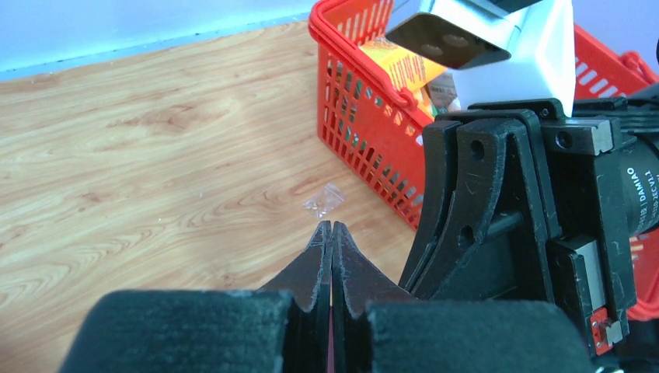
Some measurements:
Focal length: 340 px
the spot at pixel [151, 242] distance from lens: 458 mm.
line length the spot at pixel [151, 242] to the spot at pixel [139, 280]: 51 mm.
depth at the spot at pixel [139, 280]: 437 mm.
range offset the spot at pixel [176, 199] behind the spot at pixel [531, 175]: 376 mm.
